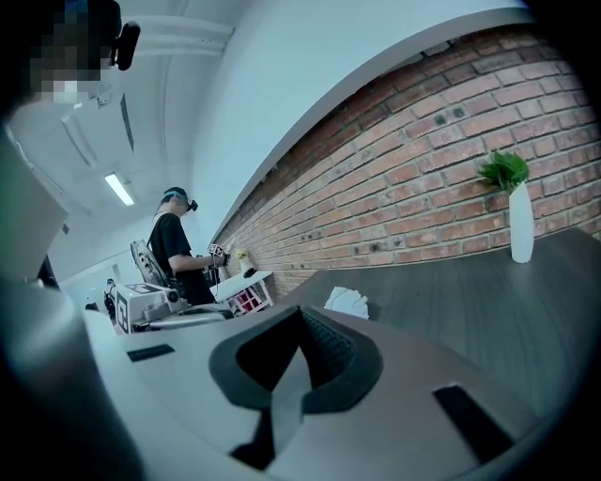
[request] How far do you reckon pixel (283, 105) is from pixel (261, 288), in inches?
[reply] It's about 53.0 inches.
[request] please estimate depth for pixel (283, 105)
[inches]
[reply] Close to 19.2 inches.
[request] Find the distance between pixel (261, 288) and the camera. [inches]
[reply] 49.4 inches or so.
[request] Pixel (426, 275) is how far from the camera, in inches?
[reply] Maybe 14.2 inches.
